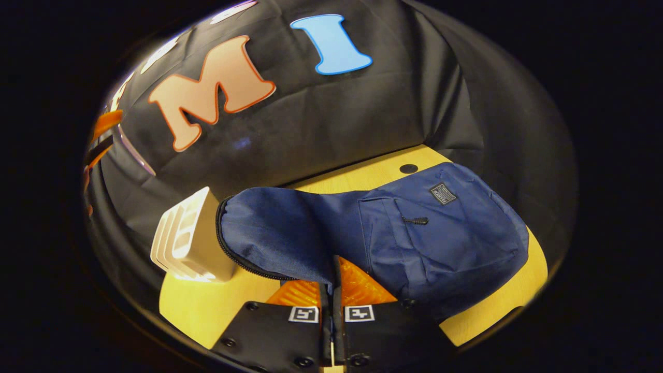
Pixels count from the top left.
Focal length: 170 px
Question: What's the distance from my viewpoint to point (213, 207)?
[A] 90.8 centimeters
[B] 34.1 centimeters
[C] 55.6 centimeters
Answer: [B] 34.1 centimeters

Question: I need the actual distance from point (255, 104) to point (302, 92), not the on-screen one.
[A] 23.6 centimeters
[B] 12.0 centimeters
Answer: [B] 12.0 centimeters

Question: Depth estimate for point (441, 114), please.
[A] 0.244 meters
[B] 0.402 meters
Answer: [B] 0.402 meters

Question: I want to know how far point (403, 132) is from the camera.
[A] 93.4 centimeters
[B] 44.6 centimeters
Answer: [B] 44.6 centimeters

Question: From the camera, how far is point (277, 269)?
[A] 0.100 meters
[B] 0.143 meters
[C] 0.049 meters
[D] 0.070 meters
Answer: [A] 0.100 meters

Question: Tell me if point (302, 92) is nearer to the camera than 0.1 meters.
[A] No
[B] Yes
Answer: [A] No

